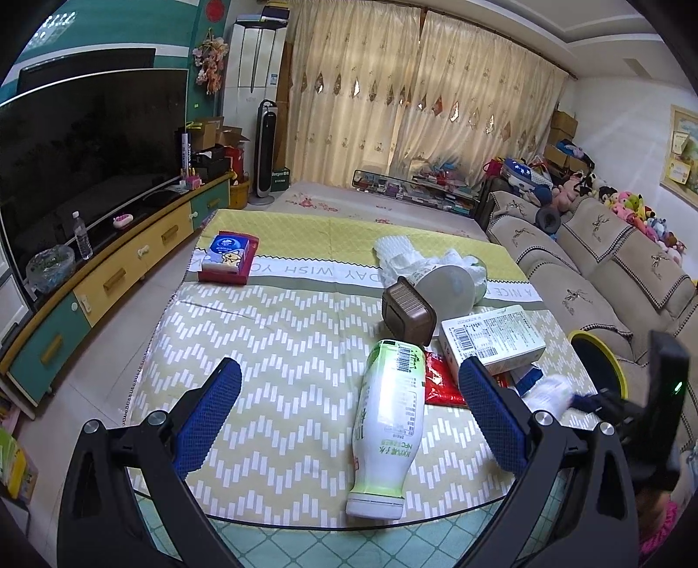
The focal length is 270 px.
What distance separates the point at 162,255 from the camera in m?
1.323

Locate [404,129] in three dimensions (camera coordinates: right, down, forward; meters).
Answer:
(0.603, -1.658, 2.419)

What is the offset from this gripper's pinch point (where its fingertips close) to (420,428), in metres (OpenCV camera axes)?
(0.055, 0.070, 0.044)

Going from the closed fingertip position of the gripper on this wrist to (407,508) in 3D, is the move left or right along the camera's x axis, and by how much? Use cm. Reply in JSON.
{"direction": "right", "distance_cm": 4.9}

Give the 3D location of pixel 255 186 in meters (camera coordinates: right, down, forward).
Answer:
(-0.851, -0.947, 2.279)

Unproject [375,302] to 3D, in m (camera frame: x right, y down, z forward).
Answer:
(0.038, 0.018, 0.351)

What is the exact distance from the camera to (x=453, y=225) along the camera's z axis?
212.0 centimetres

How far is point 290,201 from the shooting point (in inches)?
78.49

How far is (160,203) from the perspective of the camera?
48.83 inches

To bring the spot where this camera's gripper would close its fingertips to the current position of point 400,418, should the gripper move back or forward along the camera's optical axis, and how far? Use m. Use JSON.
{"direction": "forward", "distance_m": 0.045}

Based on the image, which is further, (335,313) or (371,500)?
(335,313)

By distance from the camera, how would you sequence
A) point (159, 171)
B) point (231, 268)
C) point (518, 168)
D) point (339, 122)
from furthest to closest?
point (339, 122)
point (518, 168)
point (159, 171)
point (231, 268)

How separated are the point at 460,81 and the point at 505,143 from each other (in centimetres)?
81.6

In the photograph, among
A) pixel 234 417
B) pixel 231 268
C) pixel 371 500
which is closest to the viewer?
pixel 371 500

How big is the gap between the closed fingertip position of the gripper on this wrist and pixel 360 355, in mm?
152

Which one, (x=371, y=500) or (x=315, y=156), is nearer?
(x=371, y=500)

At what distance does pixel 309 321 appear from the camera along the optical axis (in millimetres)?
304

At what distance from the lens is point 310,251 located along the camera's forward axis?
41.6 cm

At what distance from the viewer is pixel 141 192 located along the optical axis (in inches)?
49.74

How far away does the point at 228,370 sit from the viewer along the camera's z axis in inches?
3.83

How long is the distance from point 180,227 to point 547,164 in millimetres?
3259

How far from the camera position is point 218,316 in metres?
0.283

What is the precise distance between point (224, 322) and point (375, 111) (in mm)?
2796

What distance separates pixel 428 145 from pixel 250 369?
2.901 meters

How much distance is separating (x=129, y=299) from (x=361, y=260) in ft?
4.624

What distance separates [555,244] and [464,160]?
4.651ft
